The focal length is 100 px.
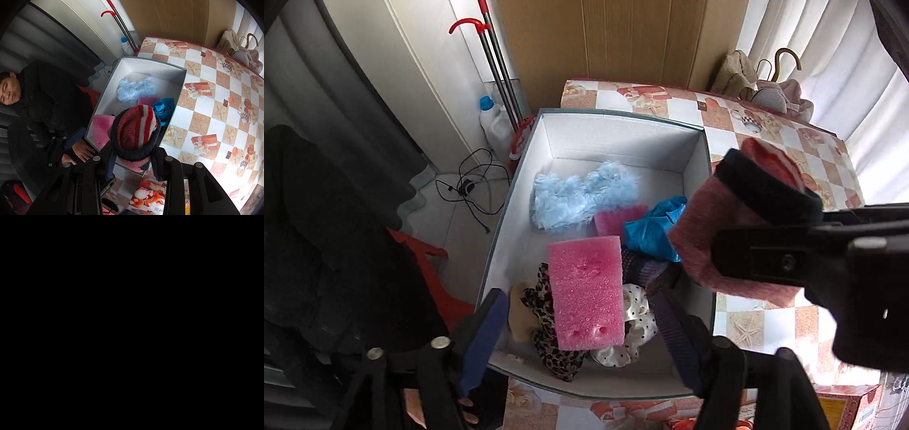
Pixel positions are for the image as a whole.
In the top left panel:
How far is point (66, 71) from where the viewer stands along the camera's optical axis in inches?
32.03

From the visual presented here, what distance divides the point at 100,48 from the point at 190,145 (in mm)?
1061

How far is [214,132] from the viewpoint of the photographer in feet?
0.789

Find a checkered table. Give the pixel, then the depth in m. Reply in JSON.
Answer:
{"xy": [214, 99], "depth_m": 0.256}

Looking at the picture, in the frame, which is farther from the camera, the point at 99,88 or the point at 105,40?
the point at 99,88

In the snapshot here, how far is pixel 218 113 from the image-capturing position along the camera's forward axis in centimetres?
24.4

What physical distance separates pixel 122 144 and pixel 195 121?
0.910 feet

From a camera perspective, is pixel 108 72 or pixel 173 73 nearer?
pixel 173 73

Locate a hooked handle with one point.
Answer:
[248,40]

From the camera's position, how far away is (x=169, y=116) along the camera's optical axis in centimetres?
23.3

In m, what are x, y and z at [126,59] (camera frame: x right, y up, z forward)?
(-0.020, 0.171, 0.292)

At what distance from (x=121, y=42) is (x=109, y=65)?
0.361 meters

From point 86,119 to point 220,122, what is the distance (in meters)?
0.676

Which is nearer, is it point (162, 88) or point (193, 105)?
point (193, 105)

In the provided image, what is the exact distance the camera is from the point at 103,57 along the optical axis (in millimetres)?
1023

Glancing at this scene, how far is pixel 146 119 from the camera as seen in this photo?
0.086 meters

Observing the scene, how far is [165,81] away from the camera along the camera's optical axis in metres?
0.323

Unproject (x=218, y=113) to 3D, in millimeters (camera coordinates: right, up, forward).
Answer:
(277, -1, 245)

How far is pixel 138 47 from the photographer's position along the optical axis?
80.8 cm
